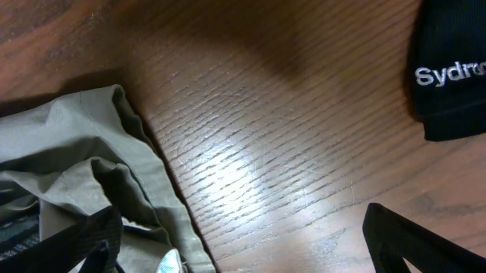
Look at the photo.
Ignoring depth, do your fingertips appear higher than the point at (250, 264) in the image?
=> Yes.
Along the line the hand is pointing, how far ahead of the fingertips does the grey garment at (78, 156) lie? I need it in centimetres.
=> Approximately 5.0 cm.
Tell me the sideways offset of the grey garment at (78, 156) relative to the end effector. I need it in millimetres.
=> Just about 93 mm left.
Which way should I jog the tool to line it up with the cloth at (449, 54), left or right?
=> Right, as far as I can tell.
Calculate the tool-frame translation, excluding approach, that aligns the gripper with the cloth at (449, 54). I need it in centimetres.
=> It's 10.0 cm right and 5.8 cm up in the gripper's frame.
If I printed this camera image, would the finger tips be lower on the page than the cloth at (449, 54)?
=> Yes.
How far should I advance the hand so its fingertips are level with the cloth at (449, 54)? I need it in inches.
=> 2.0 in more.
